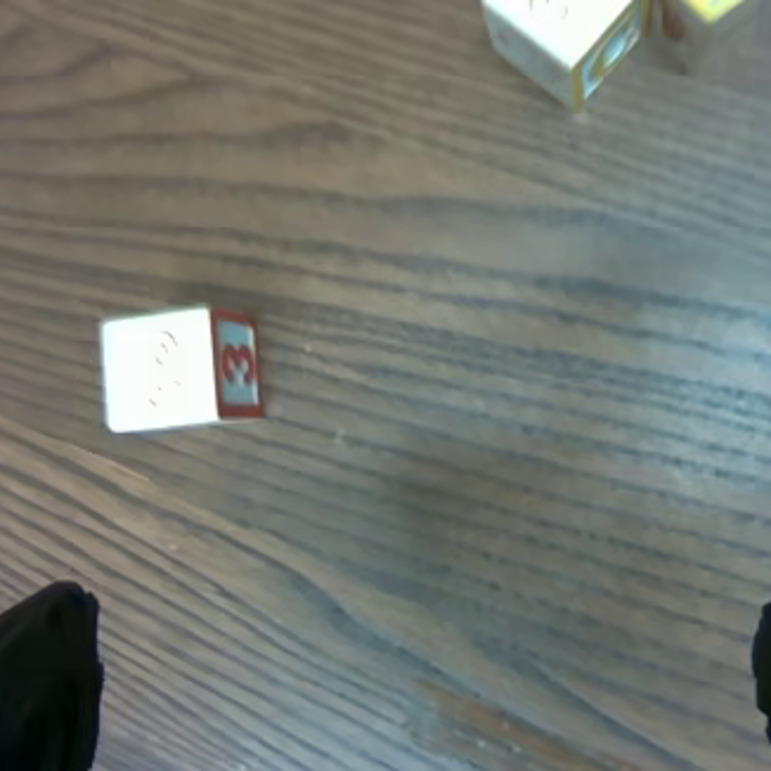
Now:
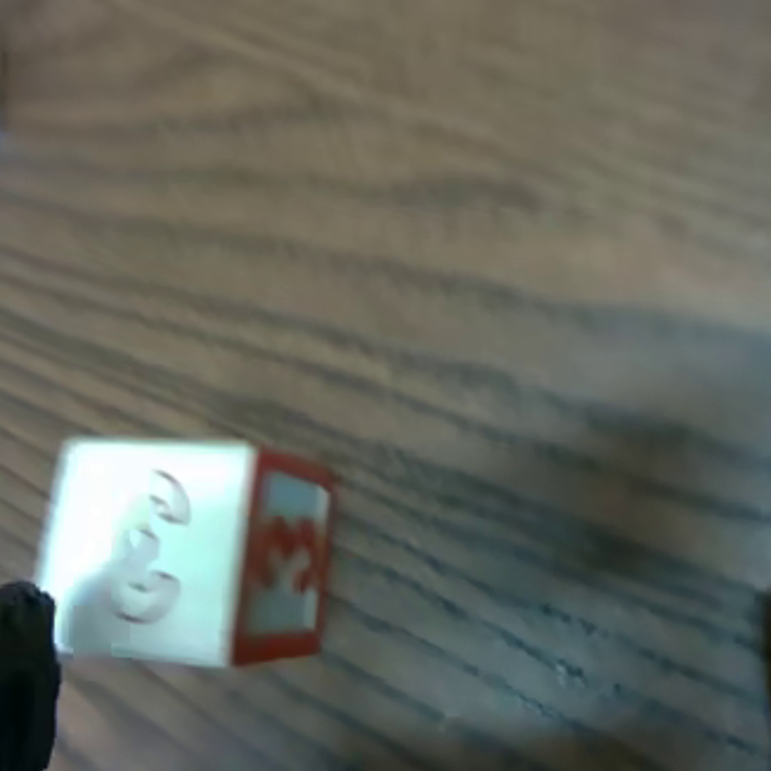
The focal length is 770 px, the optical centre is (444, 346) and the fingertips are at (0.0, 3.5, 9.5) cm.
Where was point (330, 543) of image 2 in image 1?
[258, 356]
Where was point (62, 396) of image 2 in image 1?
[70, 300]
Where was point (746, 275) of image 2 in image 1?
[471, 168]
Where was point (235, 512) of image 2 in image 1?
[207, 342]
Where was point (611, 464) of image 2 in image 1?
[409, 287]
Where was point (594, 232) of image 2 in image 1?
[385, 151]
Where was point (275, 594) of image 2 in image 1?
[235, 385]
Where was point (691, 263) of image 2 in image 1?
[441, 164]
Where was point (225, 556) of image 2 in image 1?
[207, 366]
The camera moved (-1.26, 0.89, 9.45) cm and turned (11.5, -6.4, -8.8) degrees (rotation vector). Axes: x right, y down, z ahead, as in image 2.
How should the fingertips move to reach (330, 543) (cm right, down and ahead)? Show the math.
Same point in image 1: (258, 356)
Lens distortion: small
With the camera's turn undone = (258, 356) rotated by (-11.5, 6.4, 8.8) degrees = (333, 488)
Disparity in y = 488 − 543 = -55 px
Pixels from centre = 488 − 346 = 142 px
Depth = (focal length × move down − pixels from centre × move ahead) / disparity = (770 × 0.89 − 142 × 9.45) / (-55) = (685.3 − 1341.9) / (-55) = -656.6 / (-55) = 11.9 cm
Right of the camera = (x − centre x) × depth / focal length = (330 − 444) × 11.9 / 770 = -1.8 cm
Down from the camera = (y − centre y) × depth / focal length = (543 − 346) × 11.9 / 770 = 3.0 cm
Offset = (right, down, depth) − fingertips = (-1.8, 3.0, 11.9) − (0.0, 3.5, 9.5) = (-1.8, -0.5, 2.4) cm
Between the fingers? no
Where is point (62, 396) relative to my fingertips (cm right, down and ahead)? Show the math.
Same point in image 1: (70, 300)
Lens distortion: small
With the camera's turn undone = (70, 300) rotated by (-11.5, 6.4, 8.8) degrees = (170, 405)
Disparity in x = 170 − 62 = 108 px
Pixels from centre = 170 − 444 = -274 px
Depth = (focal length × move right − pixels from centre × move ahead) / disparity = (770 × (-1.26) − (-274) × 9.45) / 108 = (-970.2 − (-2589.3)) / 108 = 1619.1 / 108 = 15.0 cm
Right of the camera = (x − centre x) × depth / focal length = (62 − 444) × 15.0 / 770 = -7.4 cm
Down from the camera = (y − centre y) × depth / focal length = (396 − 346) × 15.0 / 770 = 1.0 cm
Offset = (right, down, depth) − fingertips = (-7.4, 1.0, 15.0) − (0.0, 3.5, 9.5) = (-7.4, -2.5, 5.5) cm
Between the fingers? no
